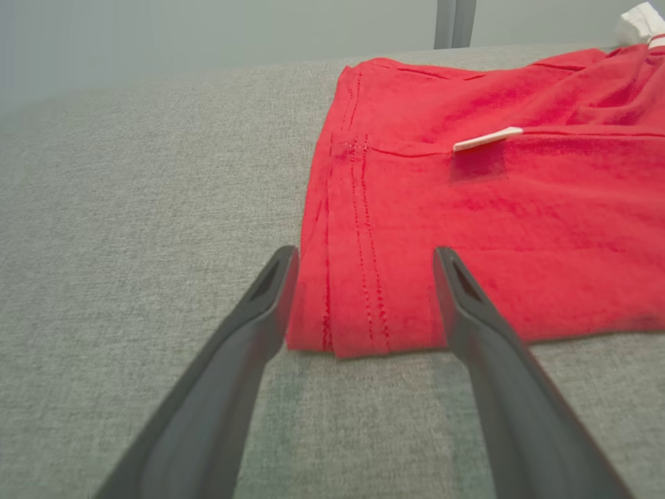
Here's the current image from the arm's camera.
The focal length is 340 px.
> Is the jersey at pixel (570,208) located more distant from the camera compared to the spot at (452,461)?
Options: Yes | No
Yes
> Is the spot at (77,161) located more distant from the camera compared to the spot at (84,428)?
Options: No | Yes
Yes
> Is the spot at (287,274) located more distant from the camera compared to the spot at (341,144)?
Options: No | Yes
No
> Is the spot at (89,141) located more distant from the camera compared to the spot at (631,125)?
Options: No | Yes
Yes
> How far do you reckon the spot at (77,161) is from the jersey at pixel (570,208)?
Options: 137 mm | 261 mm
261 mm
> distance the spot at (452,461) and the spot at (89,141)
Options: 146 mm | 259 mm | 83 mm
259 mm
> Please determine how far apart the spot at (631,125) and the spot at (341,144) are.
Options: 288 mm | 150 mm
150 mm
